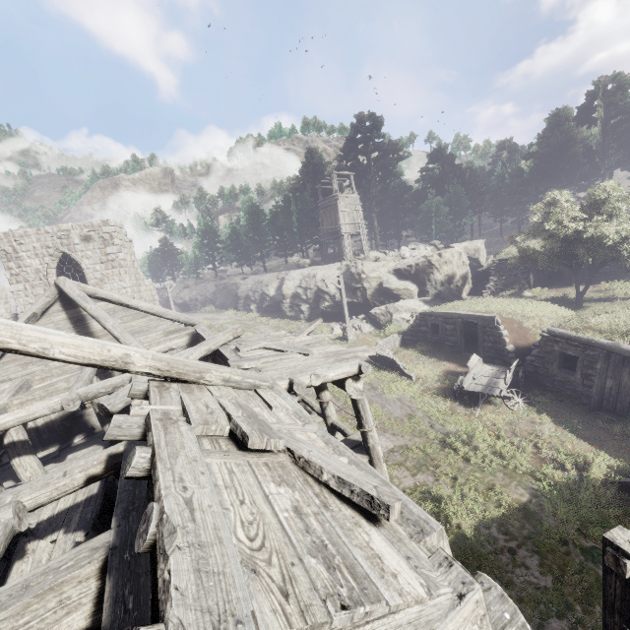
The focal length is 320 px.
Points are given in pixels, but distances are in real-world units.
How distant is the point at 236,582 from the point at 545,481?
36.3 ft

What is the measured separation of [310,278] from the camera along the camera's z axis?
3084 centimetres

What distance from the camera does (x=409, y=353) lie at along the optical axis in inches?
772

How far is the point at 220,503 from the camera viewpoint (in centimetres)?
245

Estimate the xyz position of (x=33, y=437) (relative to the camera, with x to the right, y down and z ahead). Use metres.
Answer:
(-10.76, 4.69, 12.05)

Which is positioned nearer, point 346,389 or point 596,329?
point 346,389

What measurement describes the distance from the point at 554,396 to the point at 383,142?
32844 millimetres

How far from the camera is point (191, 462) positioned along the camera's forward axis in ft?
9.32

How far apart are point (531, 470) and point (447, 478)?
2600mm

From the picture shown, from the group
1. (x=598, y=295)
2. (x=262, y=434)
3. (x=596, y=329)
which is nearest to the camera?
(x=262, y=434)

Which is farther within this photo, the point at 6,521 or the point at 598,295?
the point at 598,295

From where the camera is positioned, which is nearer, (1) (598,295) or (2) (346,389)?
(2) (346,389)

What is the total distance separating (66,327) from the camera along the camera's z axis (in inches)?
479

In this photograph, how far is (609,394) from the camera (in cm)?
1202

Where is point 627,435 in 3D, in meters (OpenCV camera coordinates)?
(10.86, 4.19, 10.95)

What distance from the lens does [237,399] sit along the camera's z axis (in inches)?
195

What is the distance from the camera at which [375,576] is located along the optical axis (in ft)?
7.40

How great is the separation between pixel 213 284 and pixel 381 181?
29.8m

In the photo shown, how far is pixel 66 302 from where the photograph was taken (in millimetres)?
12086

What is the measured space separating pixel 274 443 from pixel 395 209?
46.4 m

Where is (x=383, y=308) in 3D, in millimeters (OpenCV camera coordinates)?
(5430, -508, 25000)

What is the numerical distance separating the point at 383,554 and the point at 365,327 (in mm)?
22666

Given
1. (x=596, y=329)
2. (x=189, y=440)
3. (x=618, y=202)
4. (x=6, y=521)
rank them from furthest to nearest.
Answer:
1. (x=618, y=202)
2. (x=596, y=329)
3. (x=6, y=521)
4. (x=189, y=440)
